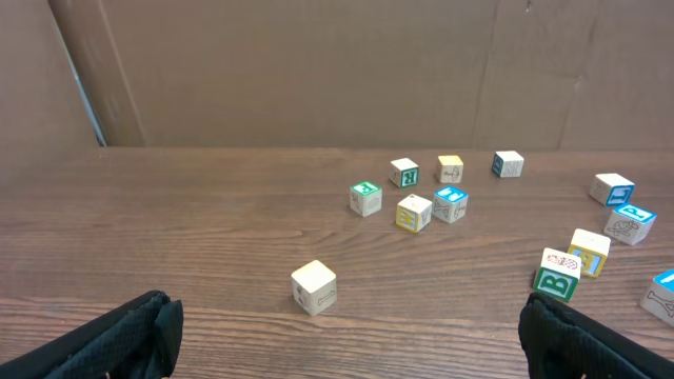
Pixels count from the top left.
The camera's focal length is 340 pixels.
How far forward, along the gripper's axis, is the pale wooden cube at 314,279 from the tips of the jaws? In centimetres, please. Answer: 16.2 cm
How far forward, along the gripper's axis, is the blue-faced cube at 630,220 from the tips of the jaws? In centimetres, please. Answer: 23.9 cm
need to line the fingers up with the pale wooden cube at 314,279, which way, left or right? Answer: Left
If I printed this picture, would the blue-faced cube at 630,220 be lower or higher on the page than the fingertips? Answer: Higher
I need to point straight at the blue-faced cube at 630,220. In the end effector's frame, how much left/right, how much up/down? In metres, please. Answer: 0.311 m right, then 0.115 m down
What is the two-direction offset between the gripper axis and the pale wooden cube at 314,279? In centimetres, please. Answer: 2.0 cm left, then 12.8 cm down
